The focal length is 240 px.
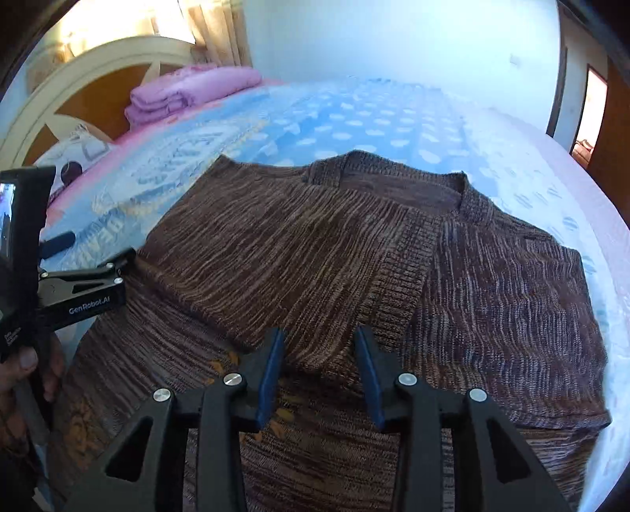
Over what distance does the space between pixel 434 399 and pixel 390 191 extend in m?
0.189

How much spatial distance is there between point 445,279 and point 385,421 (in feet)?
0.339

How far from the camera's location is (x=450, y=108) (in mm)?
499

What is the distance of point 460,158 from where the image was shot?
26.4cm

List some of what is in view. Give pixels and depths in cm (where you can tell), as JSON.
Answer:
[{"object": "brown striped knit sweater", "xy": [315, 244], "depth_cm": 16.5}, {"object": "doorway", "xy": [590, 118]}, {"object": "ribbed band", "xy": [405, 268]}]

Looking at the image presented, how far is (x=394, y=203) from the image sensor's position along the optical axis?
179mm

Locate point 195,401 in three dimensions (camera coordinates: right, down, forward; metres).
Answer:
(-0.041, 0.044, 0.065)

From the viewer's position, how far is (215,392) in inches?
2.59

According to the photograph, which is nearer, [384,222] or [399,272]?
[399,272]

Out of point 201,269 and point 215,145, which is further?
point 215,145

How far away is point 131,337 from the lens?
131mm

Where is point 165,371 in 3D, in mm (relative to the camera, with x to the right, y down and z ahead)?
(-93, 61, 117)

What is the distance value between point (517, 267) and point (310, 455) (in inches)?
7.05

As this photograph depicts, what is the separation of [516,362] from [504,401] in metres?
0.025

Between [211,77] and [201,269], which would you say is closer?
[201,269]

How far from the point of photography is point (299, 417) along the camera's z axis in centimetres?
10.0

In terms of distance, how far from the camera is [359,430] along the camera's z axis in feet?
0.301

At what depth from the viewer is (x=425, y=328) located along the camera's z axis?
118mm
